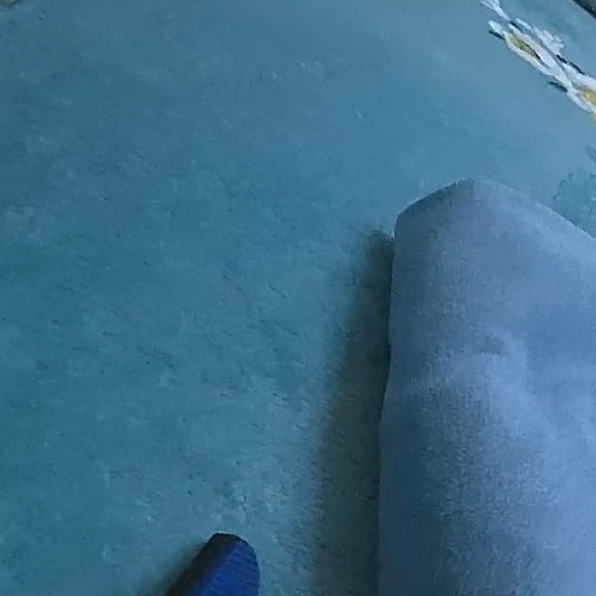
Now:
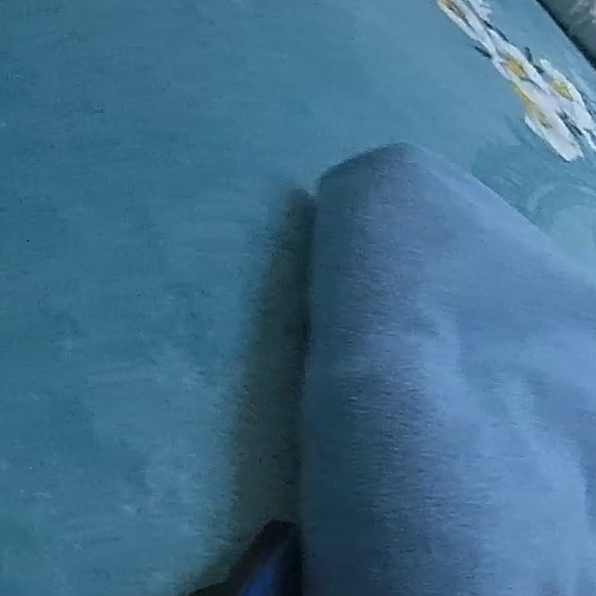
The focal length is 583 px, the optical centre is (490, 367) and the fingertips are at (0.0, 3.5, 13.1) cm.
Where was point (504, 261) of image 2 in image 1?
[576, 283]
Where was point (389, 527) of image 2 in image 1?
[451, 527]
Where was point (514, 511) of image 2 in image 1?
[579, 514]
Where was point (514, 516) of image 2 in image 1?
[579, 520]
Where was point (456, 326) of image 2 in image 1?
[525, 346]
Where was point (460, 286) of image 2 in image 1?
[530, 310]
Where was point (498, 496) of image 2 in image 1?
[561, 500]
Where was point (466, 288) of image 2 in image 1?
[537, 311]
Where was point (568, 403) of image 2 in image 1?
out of view
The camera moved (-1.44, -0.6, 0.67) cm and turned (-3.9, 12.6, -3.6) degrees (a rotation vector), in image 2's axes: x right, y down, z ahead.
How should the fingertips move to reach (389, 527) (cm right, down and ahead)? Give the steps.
In image 1: (451, 527)
Lens distortion: small
With the camera's turn undone = (451, 527) rotated by (3.9, -12.6, 3.6) degrees = (311, 484)
Shift in x = 311 - 389 = -78 px
Pixels from centre = 311 - 490 = -179 px
Depth = (focal length * move right - pixels from centre * move ahead) / shift = (583 * (-1.44) - (-179) * 0.67) / (-78) = (-839.52 - (-119.93)) / (-78) = -719.59 / (-78) = 9.2 cm
Right of the camera = (x - centre x) * depth / focal length = (389 - 490) * 9.2 / 583 = -1.6 cm
Down from the camera = (y - centre y) * depth / focal length = (527 - 367) * 9.2 / 583 = 2.5 cm
Offset = (right, down, depth) - fingertips = (-1.6, 2.5, 9.2) - (0.0, 3.5, 13.1) = (-1.6, -1.0, -3.9) cm
Is that point where the fingertips would close? no
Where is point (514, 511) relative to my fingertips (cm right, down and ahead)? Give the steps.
In image 1: (579, 514)
Lens distortion: small
With the camera's turn undone = (579, 514) rotated by (3.9, -12.6, 3.6) degrees = (442, 473)
Shift in x = 442 - 514 = -72 px
Pixels from centre = 442 - 490 = -48 px
Depth = (focal length * move right - pixels from centre * move ahead) / shift = (583 * (-1.44) - (-48) * 0.67) / (-72) = (-839.52 - (-32.16)) / (-72) = -807.36 / (-72) = 11.2 cm
Right of the camera = (x - centre x) * depth / focal length = (514 - 490) * 11.2 / 583 = 0.5 cm
Down from the camera = (y - centre y) * depth / focal length = (511 - 367) * 11.2 / 583 = 2.8 cm
Offset = (right, down, depth) - fingertips = (0.5, 2.8, 11.2) - (0.0, 3.5, 13.1) = (0.5, -0.7, -1.9) cm
Is that point where the fingertips would close? maybe
